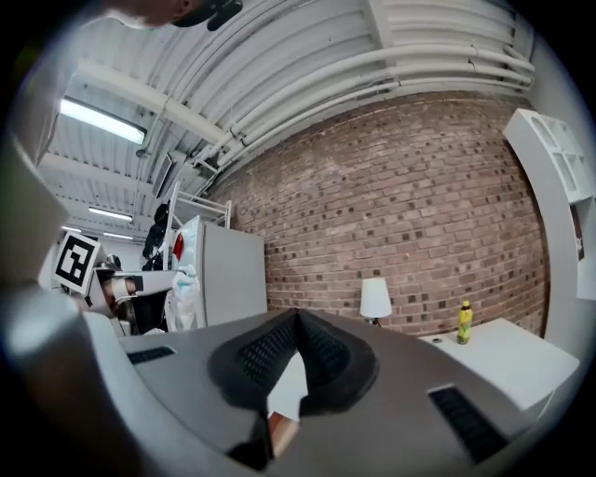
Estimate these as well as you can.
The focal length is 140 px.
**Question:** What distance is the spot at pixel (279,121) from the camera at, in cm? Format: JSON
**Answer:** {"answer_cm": 107.3}

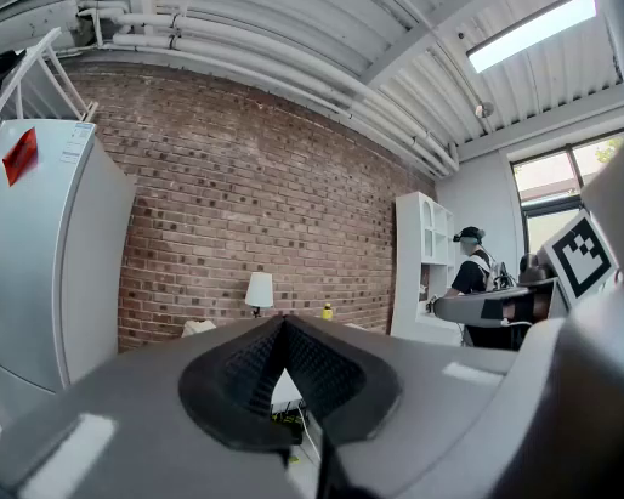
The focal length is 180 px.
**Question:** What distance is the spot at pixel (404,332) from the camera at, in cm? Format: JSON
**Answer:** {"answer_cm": 163.1}

